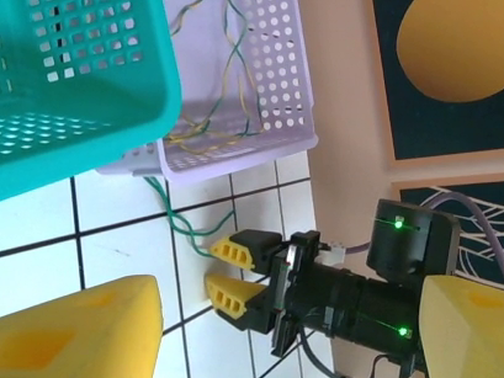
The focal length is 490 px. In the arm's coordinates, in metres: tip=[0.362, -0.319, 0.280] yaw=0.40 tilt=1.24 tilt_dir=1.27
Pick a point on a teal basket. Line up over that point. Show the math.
Teal basket: pixel (35, 68)
Where the gripper would land: left of the image
Error right in the image ≈ 0.095 m
Error up in the image ≈ 0.148 m
Image right, in the arm's axes = (cos(yaw), sin(yaw)) = (cos(0.40), sin(0.40)) = (0.921, 0.389)
Image up, in the arm's axes = (-sin(yaw), cos(yaw)) = (-0.389, 0.921)
Move = error right · image right + error up · image up = 0.095 · (0.921, 0.389) + 0.148 · (-0.389, 0.921) = (0.030, 0.173) m
New position = tip + move = (0.362, -0.319) + (0.030, 0.173) = (0.392, -0.146) m
Length of the move = √(0.030² + 0.173²) = 0.176 m
Lined up before moving (within 0.02 m)? 0.176 ≥ 0.02, so no
